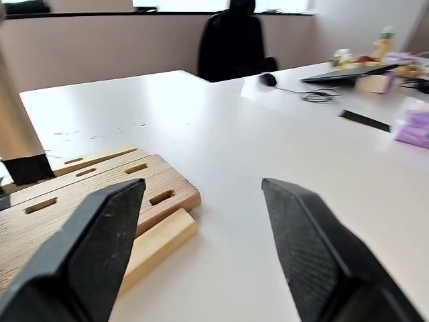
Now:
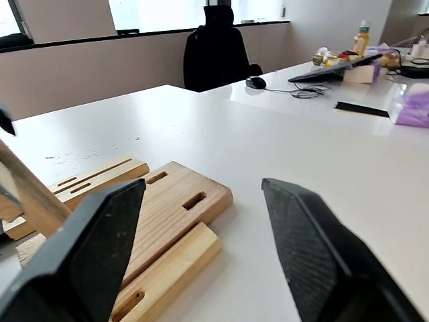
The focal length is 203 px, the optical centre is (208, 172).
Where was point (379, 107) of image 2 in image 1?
[384, 120]
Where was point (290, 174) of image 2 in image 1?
[282, 178]
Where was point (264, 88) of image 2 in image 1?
[274, 86]
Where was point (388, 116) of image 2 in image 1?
[389, 131]
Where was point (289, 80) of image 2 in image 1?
[301, 80]
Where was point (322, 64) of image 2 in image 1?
[338, 66]
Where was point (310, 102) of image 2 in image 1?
[318, 106]
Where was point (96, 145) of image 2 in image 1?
[104, 127]
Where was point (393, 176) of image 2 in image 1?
[378, 192]
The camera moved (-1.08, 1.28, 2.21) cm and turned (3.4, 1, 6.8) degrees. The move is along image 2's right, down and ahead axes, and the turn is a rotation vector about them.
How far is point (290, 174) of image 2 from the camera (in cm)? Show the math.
Same point in image 1: (282, 178)
Lens distortion: small
Without the rotation = (282, 178) rotated by (-3.4, -1, -6.8) degrees = (279, 181)
Shift in x = 279 - 290 = -11 px
Pixels from centre = 279 - 208 = 71 px
Depth = (focal length * move right - pixels from centre * move ahead) / shift = (203 * (-1.08) - 71 * 2.21) / (-11) = (-219.24 - 156.91) / (-11) = -376.15 / (-11) = 34.2 cm
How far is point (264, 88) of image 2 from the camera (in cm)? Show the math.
Same point in image 1: (274, 86)
Lens distortion: small
Without the rotation = (274, 86) rotated by (-3.4, -1, -6.8) degrees = (259, 94)
Shift in y = 94 - 88 = 6 px, too small to triangulate
Depth ~ 80.1 cm
